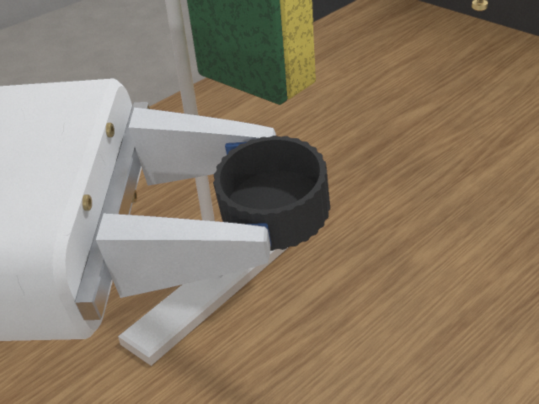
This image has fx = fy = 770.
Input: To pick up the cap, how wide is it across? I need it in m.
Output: 0.035 metres
